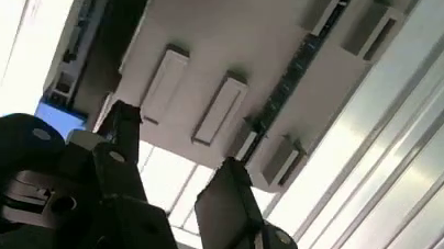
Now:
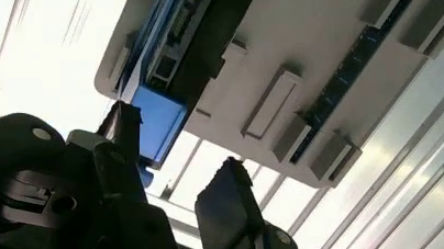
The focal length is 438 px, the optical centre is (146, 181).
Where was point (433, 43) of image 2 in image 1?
[372, 49]
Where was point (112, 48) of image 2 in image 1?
[59, 57]
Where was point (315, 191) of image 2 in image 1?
[272, 195]
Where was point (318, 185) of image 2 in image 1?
[269, 190]
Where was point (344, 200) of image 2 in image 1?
[300, 204]
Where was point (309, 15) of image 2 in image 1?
[251, 23]
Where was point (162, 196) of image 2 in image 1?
hidden
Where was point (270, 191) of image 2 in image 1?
hidden
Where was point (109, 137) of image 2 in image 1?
on the gripper
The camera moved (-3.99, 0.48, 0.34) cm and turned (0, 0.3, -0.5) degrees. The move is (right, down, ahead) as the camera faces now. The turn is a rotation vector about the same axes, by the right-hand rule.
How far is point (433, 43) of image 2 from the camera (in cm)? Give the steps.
Match in image 1: (372, 49)
Lens distortion: too large to triangulate
Depth ≈ 28.3 cm
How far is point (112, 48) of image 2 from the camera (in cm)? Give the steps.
Match in image 1: (59, 57)
Lens distortion: small
Corrected for the turn = (59, 57) rotated by (0, -0.3, 0.5) degrees = (58, 56)
Parallax in x = 58 - 112 = -54 px
Pixels from centre = 58 - 146 = -88 px
Depth = (focal length * move right - pixels from centre * move ahead) / parallax = (438 * (-3.99) - (-88) * 0.34) / (-54) = (-1747.62 - (-29.92)) / (-54) = -1717.7 / (-54) = 31.8 cm
